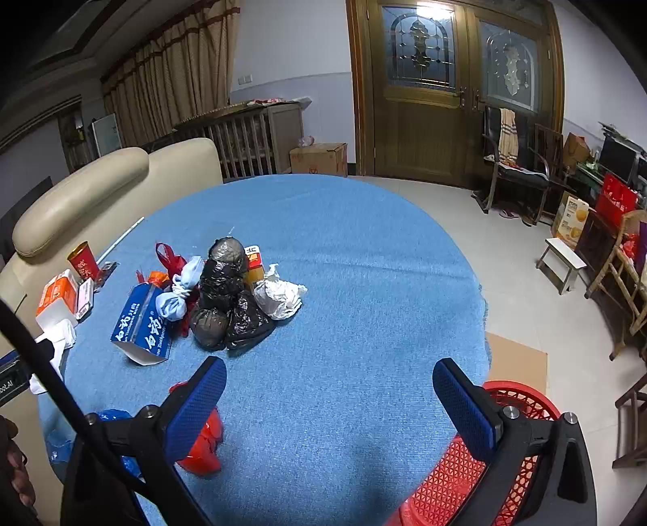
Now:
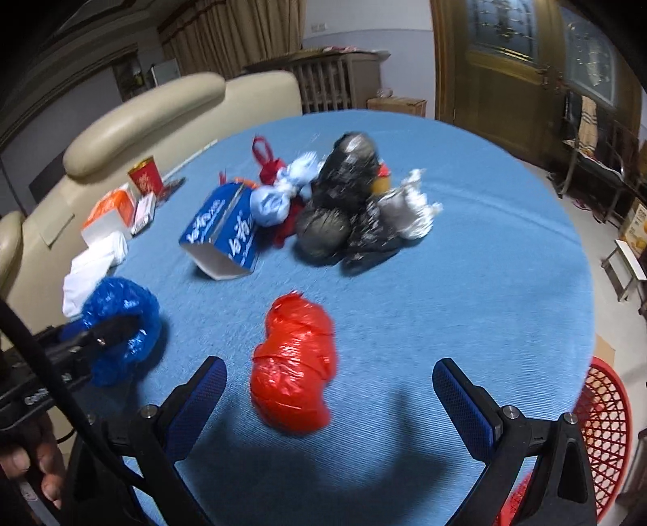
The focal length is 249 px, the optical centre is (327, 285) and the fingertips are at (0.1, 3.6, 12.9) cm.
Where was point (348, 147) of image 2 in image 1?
[217, 254]
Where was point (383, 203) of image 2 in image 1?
[255, 293]
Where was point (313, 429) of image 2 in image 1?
[214, 473]
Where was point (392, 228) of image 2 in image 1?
[261, 314]
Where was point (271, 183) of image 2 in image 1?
[171, 285]
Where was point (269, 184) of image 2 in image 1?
[170, 285]
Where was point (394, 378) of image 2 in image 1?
[266, 435]
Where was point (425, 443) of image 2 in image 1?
[296, 480]
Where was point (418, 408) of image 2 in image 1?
[287, 455]
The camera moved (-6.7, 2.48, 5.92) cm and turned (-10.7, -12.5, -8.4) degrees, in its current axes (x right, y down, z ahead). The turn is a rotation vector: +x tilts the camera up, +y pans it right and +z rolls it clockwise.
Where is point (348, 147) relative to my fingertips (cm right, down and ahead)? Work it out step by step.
Same point in image 1: (217, 254)
Lens distortion: too large to triangulate
Depth by eye ≈ 18.1 cm
Right of the camera ≈ 1.8 cm
Down from the camera ≈ -11.3 cm
From the fingertips = (right, down, depth) − fingertips = (1.8, -11.3, 18.1) − (0.1, 3.6, 12.9) = (1.7, -14.9, 5.2) cm
Between the fingers? no
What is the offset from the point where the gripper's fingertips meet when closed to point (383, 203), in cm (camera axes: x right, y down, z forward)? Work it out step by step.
Same point in image 1: (255, 293)
Lens distortion: too large to triangulate
Depth by eye ≈ 20.2 cm
Right of the camera ≈ 4.8 cm
Down from the camera ≈ -7.0 cm
From the fingertips = (right, down, depth) − fingertips = (4.8, -7.0, 20.2) − (0.1, 3.6, 12.9) = (4.7, -10.6, 7.3) cm
Between the fingers? no
